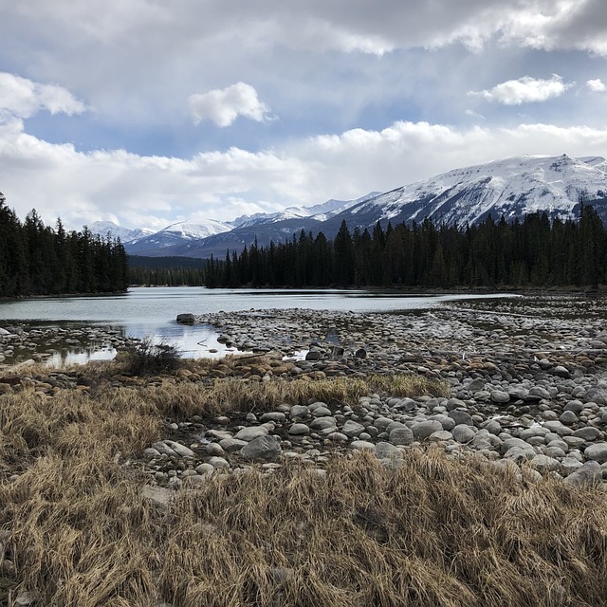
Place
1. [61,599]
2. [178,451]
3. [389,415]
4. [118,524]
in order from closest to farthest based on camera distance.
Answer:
[61,599] → [118,524] → [178,451] → [389,415]

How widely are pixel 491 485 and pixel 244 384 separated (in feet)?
17.7

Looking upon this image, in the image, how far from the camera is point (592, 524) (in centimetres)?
315

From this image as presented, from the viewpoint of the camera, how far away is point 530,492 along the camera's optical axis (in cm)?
363

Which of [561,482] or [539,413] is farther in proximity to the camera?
[539,413]

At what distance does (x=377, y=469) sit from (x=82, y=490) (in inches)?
106

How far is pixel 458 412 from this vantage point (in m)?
6.86

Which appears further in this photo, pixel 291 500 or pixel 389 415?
pixel 389 415

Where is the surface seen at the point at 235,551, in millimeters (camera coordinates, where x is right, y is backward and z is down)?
(-470, -3082, 1718)

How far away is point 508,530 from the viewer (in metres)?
3.19

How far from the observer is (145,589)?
108 inches

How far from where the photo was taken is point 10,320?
101ft

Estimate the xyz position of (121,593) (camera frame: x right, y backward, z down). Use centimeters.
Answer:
(-111, -271, 177)

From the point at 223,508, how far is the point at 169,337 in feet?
64.3

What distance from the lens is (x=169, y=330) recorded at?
25562mm

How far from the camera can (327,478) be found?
13.6 feet

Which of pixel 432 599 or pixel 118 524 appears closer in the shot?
pixel 432 599

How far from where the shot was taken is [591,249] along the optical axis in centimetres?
7269

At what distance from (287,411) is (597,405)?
5280 mm

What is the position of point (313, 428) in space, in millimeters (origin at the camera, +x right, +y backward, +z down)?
(149, -6648, 1864)

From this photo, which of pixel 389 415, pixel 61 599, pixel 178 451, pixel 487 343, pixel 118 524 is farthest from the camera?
pixel 487 343

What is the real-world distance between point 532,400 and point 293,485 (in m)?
6.07

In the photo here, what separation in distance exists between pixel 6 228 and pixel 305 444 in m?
75.2
